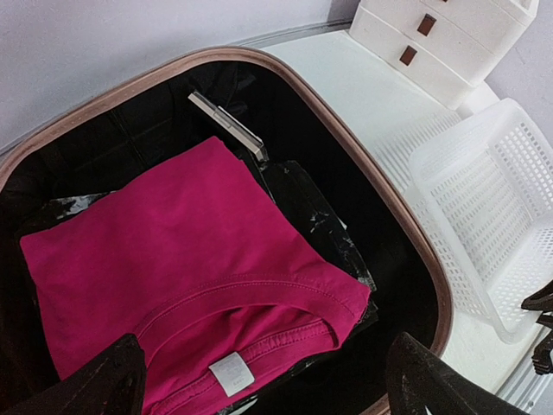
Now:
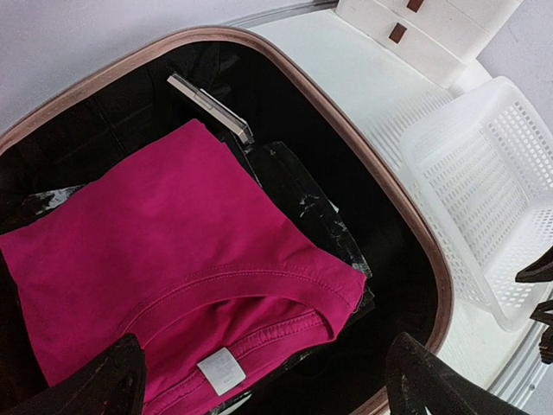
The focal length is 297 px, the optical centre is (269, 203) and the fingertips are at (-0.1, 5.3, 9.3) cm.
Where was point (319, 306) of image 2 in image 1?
[326, 316]
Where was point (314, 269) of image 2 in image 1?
[323, 281]
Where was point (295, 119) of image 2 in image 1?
[308, 139]
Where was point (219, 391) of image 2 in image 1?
[229, 392]
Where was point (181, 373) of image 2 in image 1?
[194, 374]
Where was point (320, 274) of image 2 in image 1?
[328, 286]
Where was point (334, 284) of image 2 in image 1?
[341, 295]
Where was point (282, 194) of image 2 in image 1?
[294, 211]
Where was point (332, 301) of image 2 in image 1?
[338, 311]
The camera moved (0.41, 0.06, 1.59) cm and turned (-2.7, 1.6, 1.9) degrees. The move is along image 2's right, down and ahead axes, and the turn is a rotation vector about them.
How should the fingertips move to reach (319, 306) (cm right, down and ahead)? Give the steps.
Same point in image 1: (326, 316)
Lens distortion: small
Without the rotation = (326, 316) rotated by (2.7, -1.6, -1.9) degrees = (320, 298)
Disparity in y = 298 - 306 = -8 px, too small to triangulate
Estimated depth ≈ 19.1 cm
Right of the camera ≈ 3.4 cm
Down from the camera ≈ 7.0 cm
From the fingertips = (right, down, depth) - fingertips = (3.4, 7.0, 19.1) - (-0.1, 5.3, 9.3) = (3.5, 1.7, 9.8) cm
Between the fingers? no
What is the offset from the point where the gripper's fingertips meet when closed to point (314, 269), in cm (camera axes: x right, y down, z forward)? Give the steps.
Same point in image 1: (323, 281)
Lens distortion: small
Without the rotation = (323, 281) rotated by (2.7, -1.6, -1.9) degrees = (316, 264)
Disparity in y = 264 - 269 = -5 px, too small to triangulate
Estimated depth ≈ 20.5 cm
Right of the camera ≈ 3.2 cm
Down from the camera ≈ 4.7 cm
From the fingertips = (right, down, depth) - fingertips = (3.2, 4.7, 20.5) - (-0.1, 5.3, 9.3) = (3.3, -0.6, 11.2) cm
Between the fingers? no
